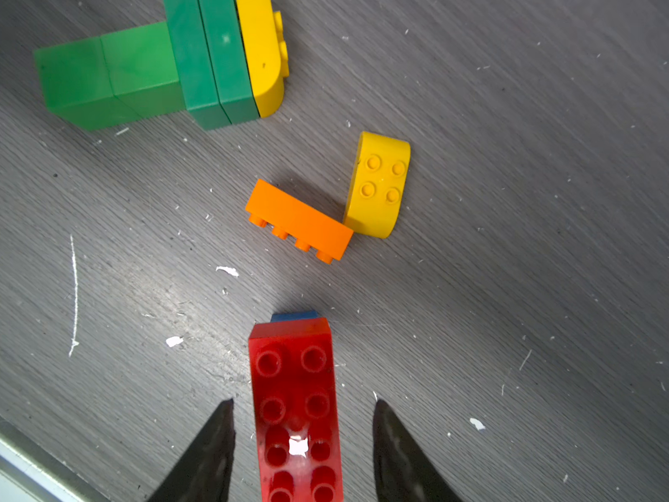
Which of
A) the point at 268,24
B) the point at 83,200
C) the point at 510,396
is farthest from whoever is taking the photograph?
the point at 510,396

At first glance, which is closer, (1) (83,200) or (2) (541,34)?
(1) (83,200)

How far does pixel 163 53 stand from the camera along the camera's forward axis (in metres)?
0.147

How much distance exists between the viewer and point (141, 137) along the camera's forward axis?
0.178 meters

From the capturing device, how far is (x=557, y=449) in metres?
0.223

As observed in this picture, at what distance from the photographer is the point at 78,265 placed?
0.577 ft

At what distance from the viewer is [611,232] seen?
22.1 cm

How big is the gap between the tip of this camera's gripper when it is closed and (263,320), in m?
0.107

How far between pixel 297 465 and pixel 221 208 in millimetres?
147

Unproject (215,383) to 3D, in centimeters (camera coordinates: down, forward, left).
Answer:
(8.7, 19.0, 8.4)

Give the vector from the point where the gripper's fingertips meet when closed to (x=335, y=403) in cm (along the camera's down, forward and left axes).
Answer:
(-0.2, 0.5, -0.8)

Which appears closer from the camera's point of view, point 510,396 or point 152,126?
point 152,126

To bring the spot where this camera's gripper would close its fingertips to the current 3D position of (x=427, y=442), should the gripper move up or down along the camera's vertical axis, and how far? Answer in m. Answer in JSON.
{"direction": "down", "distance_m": 0.079}

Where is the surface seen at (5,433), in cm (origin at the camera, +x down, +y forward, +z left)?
(12.0, 17.4, 23.1)

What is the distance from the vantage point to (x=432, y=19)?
19.9cm

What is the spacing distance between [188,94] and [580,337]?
30.3 centimetres

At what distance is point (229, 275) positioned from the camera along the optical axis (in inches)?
7.42

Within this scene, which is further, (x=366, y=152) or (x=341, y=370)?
(x=341, y=370)

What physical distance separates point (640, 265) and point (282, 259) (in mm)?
259

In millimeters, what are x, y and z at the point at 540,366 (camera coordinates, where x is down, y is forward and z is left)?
(79, 219, -149)

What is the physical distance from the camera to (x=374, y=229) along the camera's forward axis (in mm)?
183

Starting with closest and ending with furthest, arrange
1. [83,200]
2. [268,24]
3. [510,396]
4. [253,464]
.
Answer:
[268,24] < [83,200] < [253,464] < [510,396]

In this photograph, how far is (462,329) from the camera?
8.28 inches

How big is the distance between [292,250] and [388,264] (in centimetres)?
6.8

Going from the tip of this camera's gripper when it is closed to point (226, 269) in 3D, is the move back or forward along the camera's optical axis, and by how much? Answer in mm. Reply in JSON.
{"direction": "forward", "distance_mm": 94}

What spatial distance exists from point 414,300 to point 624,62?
0.214 m

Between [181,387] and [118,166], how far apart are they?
148 mm
